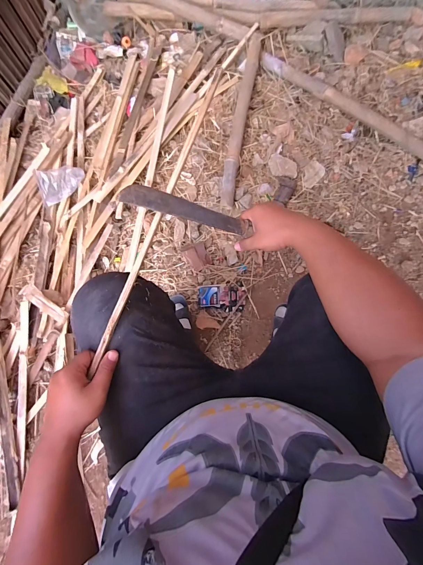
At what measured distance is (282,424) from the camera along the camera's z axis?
34.8 centimetres

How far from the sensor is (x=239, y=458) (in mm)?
299

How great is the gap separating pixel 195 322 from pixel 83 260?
420mm

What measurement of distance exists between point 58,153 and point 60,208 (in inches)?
8.03

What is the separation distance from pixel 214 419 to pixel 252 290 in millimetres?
545

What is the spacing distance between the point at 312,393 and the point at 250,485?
20.1 cm

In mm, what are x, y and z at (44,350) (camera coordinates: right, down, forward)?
(-503, 205, 833)

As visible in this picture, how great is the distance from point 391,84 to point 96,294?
4.120 ft

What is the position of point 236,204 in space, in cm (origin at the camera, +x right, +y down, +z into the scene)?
(8.2, -26.1, 92.5)

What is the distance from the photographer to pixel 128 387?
42.1 cm

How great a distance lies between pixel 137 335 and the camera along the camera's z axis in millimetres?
442

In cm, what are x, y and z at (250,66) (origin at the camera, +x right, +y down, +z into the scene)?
(13.3, -74.0, 94.8)

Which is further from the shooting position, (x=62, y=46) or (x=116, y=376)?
(x=62, y=46)

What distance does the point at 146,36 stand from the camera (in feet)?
3.650

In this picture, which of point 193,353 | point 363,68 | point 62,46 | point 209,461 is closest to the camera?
point 209,461

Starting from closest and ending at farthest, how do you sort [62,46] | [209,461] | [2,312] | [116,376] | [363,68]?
[209,461], [116,376], [2,312], [363,68], [62,46]

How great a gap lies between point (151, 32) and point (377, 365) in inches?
56.12

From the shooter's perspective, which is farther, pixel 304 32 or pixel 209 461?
pixel 304 32

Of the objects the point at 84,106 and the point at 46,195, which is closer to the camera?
the point at 46,195

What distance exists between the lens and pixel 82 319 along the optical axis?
45.0 centimetres

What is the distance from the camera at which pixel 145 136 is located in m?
0.969

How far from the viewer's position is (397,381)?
307mm

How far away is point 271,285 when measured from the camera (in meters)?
0.872
